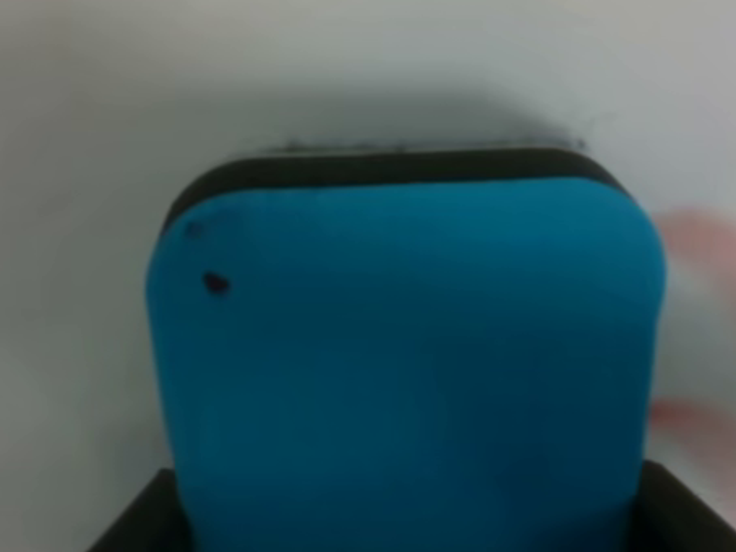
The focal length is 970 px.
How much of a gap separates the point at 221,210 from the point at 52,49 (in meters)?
0.030

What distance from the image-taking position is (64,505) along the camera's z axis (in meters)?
0.127

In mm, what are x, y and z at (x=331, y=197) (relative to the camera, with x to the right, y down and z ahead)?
(-4, -8, 96)

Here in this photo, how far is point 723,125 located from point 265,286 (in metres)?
0.052

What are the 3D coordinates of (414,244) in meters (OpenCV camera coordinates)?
(0.005, -0.003, 0.098)

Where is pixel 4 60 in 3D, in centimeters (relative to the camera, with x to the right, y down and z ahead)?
(-4.0, -2.4, 11.0)

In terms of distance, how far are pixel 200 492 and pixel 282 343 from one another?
0.81 inches

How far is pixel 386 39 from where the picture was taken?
0.106 metres

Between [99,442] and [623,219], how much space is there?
0.227ft

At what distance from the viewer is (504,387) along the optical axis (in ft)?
0.340

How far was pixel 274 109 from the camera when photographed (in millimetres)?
109

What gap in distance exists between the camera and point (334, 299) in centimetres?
10.0

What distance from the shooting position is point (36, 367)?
12.0 cm

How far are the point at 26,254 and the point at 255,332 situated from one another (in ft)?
0.110

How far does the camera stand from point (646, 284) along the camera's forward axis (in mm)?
100

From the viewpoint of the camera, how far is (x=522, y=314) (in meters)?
0.101

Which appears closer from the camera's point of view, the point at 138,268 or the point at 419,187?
the point at 419,187

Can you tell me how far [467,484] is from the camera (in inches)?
4.25

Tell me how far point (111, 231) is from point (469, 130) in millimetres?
43
